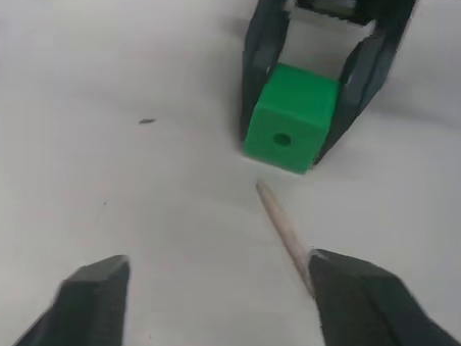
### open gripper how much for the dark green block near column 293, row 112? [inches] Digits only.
1.1

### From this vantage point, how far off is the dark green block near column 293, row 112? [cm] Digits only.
15.1

